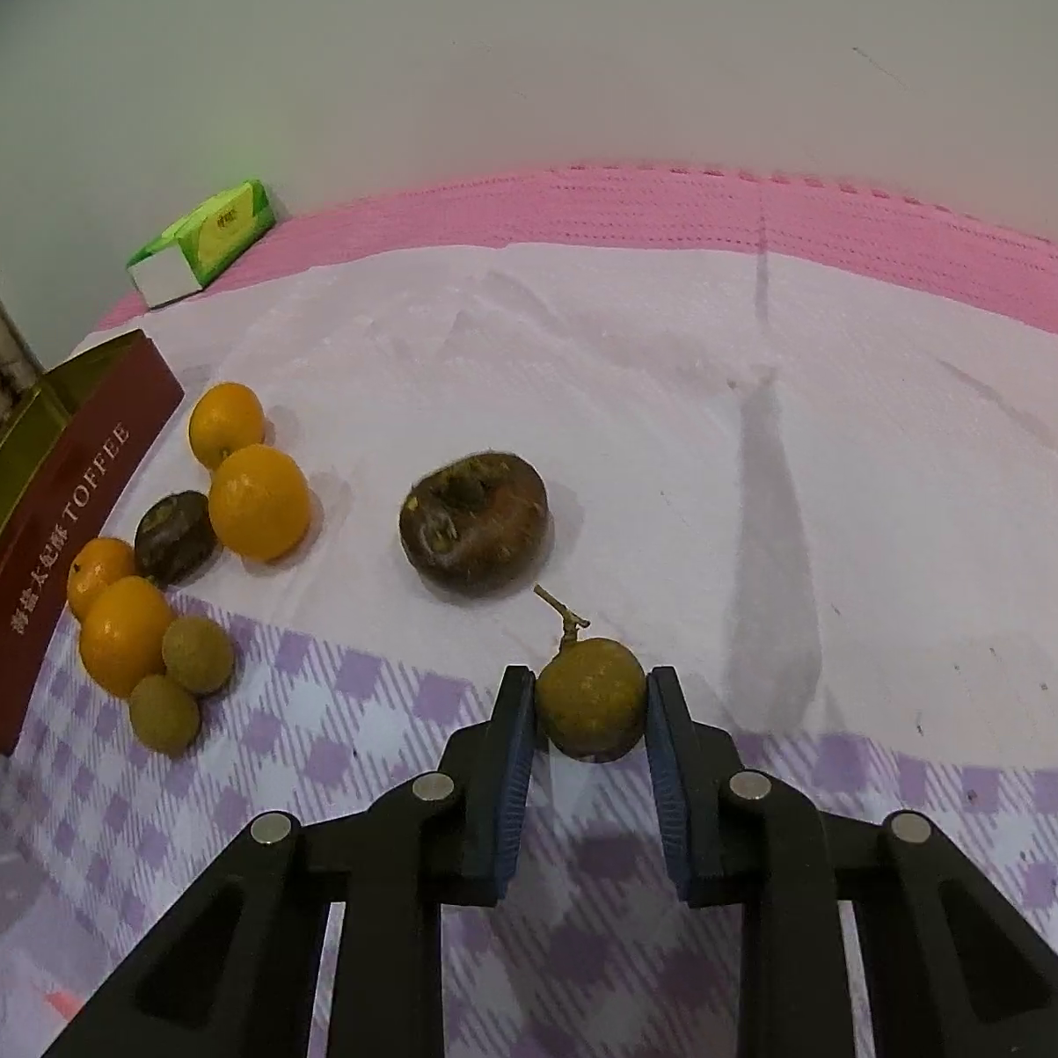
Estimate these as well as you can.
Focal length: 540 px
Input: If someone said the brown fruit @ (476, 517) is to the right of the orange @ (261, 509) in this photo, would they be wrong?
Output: no
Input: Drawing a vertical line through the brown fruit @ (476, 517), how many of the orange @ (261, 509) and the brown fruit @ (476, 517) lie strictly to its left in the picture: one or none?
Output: one
